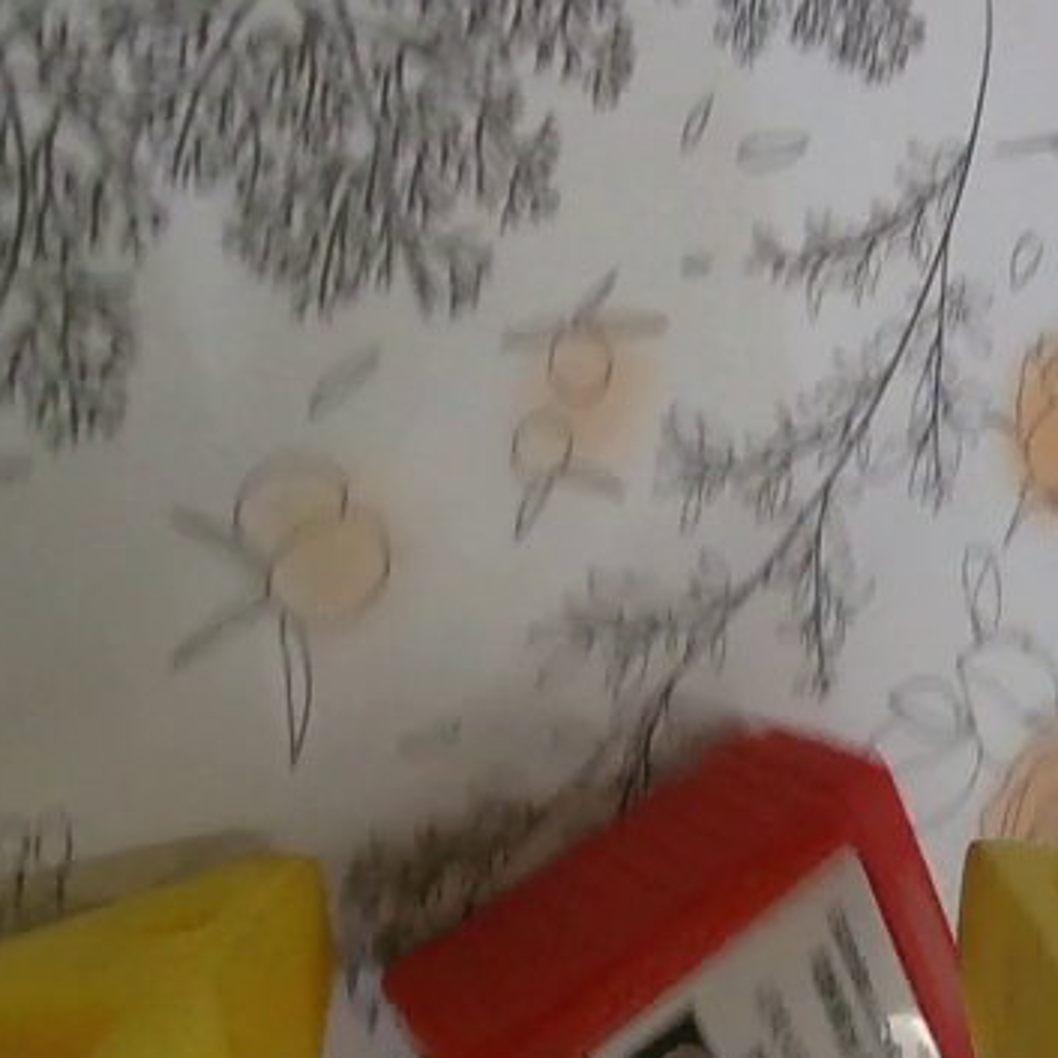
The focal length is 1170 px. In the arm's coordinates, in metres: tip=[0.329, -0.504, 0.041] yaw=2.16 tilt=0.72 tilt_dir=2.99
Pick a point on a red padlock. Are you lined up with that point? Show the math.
Red padlock: pixel (681, 1032)
Spot straight below the gripper: (616, 894)
Error right in the image: about 0.003 m
Error up in the image: about -0.010 m
Image right, in the arm's axes = (cos(yaw), sin(yaw)) = (cos(2.16), sin(2.16)) = (-0.556, 0.831)
Image up, in the arm's axes = (-sin(yaw), cos(yaw)) = (-0.831, -0.556)
Move = error right * image right + error up * image up = 0.003 * (-0.556, 0.831) + (-0.010) * (-0.831, -0.556) = (0.007, 0.008) m
New position = tip + move = (0.329, -0.504) + (0.007, 0.008) = (0.336, -0.496) m
Length of the move = sqrt(0.007^2 + 0.008^2) = 0.011 m
Lined up (within 0.02 m)? 0.011 < 0.02, so yes
